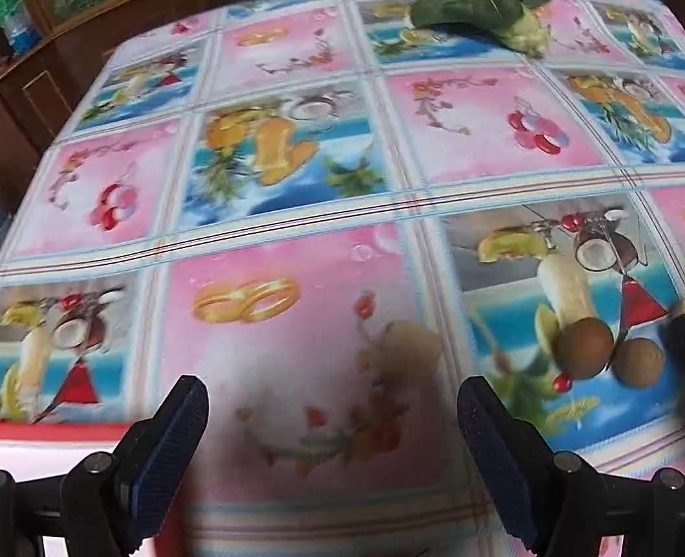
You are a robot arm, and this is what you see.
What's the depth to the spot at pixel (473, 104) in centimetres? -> 25 centimeters
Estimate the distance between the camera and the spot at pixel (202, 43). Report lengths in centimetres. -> 36 centimeters
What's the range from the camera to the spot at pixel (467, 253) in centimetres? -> 19 centimeters
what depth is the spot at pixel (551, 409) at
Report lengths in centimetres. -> 14 centimeters
